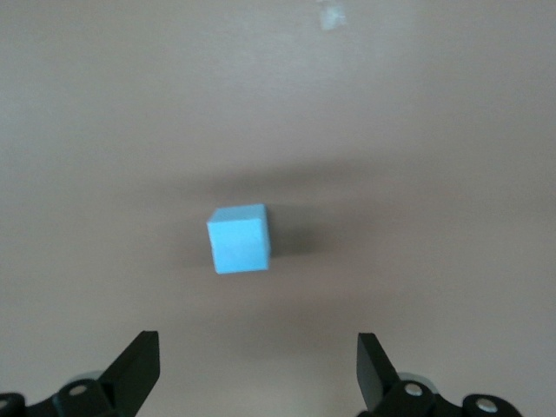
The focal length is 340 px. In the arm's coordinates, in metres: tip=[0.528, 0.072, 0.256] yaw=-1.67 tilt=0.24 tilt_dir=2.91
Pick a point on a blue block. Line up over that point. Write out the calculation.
Blue block: at (238, 229)
Going straight down, the gripper lands at: (278, 194)
Offset right in the picture ≈ -0.039 m
Offset up in the picture ≈ -0.018 m
Picture right, in the arm's axes = (cos(yaw), sin(yaw)) = (cos(-1.67), sin(-1.67)) = (-0.099, -0.995)
Picture up, in the arm's axes = (-sin(yaw), cos(yaw)) = (0.995, -0.099)
Move = offset right * picture right + offset up * picture up = -0.039 * (-0.099, -0.995) + (-0.018) * (0.995, -0.099) = (-0.014, 0.041) m
Goal = tip + move = (0.528, 0.072) + (-0.014, 0.041) = (0.514, 0.113) m
Distance to move = sqrt((-0.014)^2 + 0.041^2) = 0.043 m
Lined up to begin with (within 0.02 m)? 0.043 >= 0.02, so no
